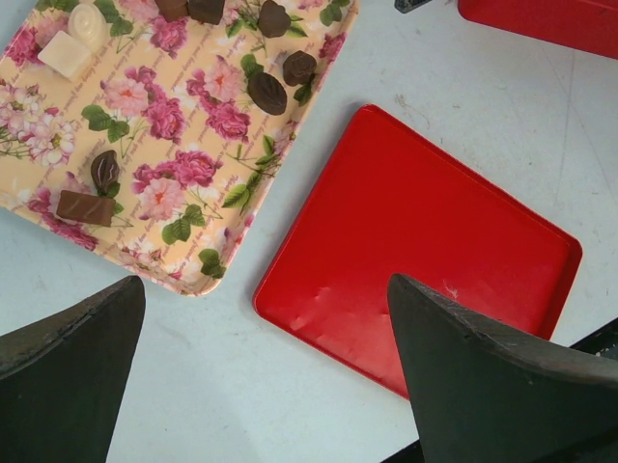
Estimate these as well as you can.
Query: To bring the brown bar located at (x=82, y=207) to the middle of the view, should the image content be dragged left or right?
Result: right
Query: Which side of the image centre is crowded by the brown bar, right or left?
Result: left
Query: Which side edge of the image is the flower-print tray located at (x=155, y=105) not close to, left or right?
Result: right
Query: In a left-right mirrored copy of this photo, which side shows the flower-print tray located at (x=155, y=105), left or right?
Result: right
